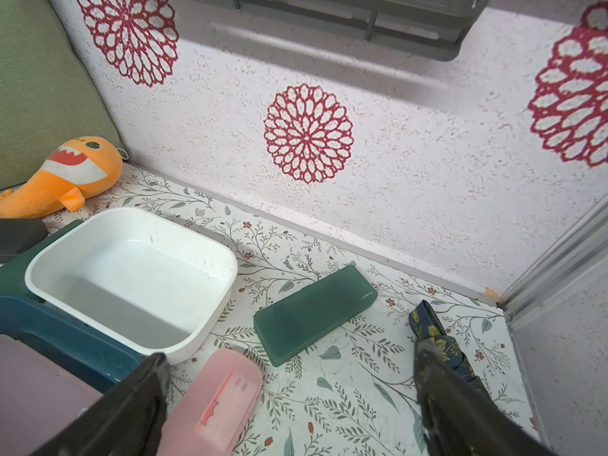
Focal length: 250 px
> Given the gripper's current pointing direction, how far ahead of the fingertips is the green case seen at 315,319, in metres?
0.216 metres
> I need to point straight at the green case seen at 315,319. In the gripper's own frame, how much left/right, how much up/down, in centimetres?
3.3 centimetres to the right, 20.0 centimetres down
